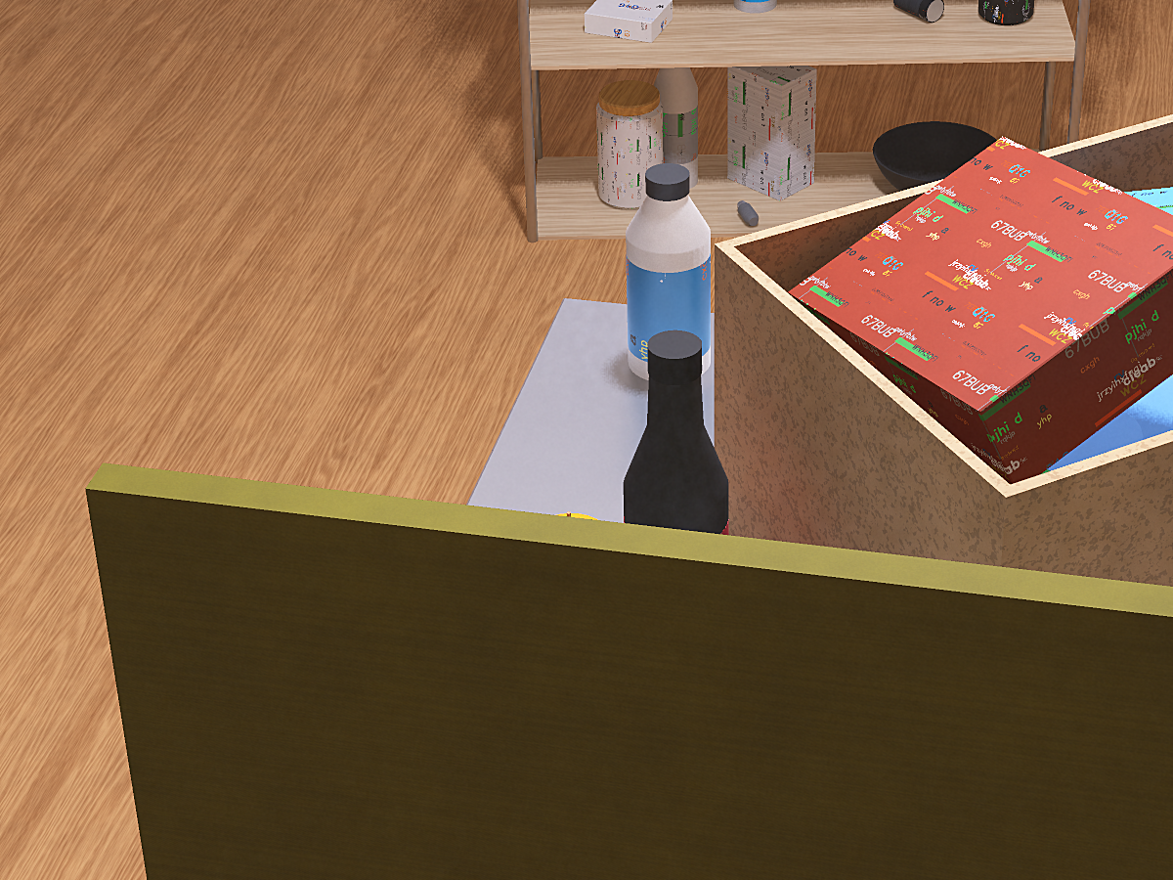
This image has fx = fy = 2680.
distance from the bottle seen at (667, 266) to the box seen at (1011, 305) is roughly 0.38 m
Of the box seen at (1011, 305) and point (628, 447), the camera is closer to the box seen at (1011, 305).
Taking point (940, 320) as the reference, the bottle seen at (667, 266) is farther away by 0.32 m.
